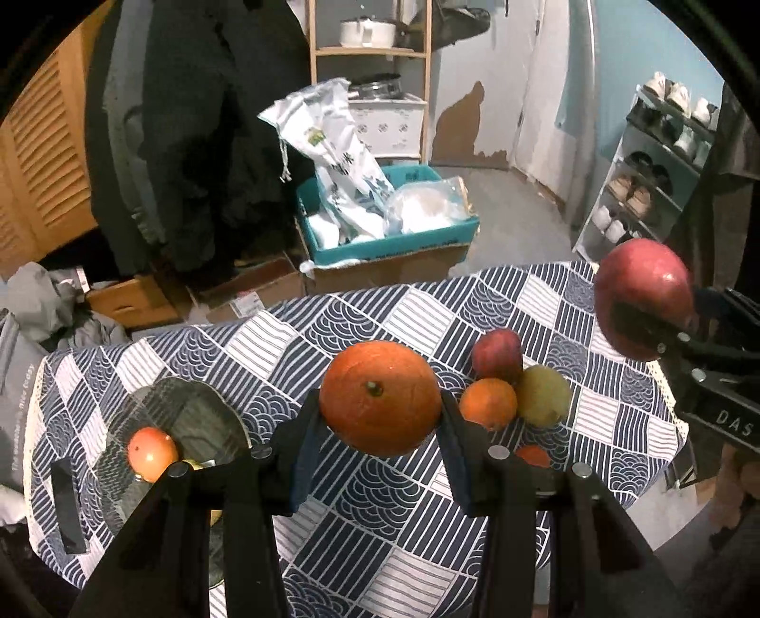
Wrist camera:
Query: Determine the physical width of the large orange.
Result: 4.3 centimetres
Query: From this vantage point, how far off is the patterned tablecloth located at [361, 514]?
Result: 23.7 centimetres
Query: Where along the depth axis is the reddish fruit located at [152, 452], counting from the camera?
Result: 22.2 centimetres
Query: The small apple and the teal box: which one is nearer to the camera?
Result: the small apple
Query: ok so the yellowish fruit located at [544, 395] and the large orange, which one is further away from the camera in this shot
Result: the yellowish fruit
